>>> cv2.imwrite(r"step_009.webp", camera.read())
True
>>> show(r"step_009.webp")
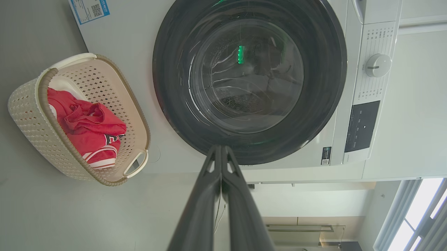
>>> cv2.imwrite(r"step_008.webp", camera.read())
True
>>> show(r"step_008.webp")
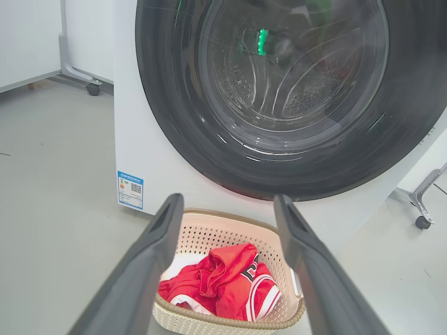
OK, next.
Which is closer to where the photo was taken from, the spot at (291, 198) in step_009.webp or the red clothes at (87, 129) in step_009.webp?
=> the red clothes at (87, 129) in step_009.webp
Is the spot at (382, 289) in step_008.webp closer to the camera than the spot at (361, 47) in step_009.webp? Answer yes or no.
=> no
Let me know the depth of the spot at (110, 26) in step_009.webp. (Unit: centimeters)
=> 42.3 centimetres
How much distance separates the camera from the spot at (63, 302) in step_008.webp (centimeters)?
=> 41.2 centimetres
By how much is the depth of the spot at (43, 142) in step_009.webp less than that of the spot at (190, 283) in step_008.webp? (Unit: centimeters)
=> 11.3 centimetres
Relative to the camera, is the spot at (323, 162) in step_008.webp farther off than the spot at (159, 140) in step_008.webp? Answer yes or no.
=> no
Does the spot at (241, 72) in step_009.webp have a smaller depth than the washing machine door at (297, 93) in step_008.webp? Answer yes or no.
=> no
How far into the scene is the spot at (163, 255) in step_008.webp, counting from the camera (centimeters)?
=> 7.6 centimetres
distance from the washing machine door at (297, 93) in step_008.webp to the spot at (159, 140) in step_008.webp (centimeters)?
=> 28.2 centimetres
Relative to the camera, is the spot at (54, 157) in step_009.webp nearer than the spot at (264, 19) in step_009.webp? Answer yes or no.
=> yes
